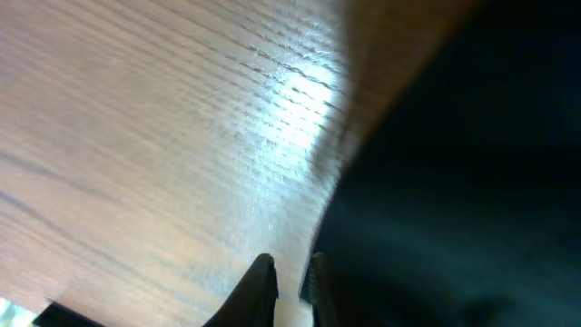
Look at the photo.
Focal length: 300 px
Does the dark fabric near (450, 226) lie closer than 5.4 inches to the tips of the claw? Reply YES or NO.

YES

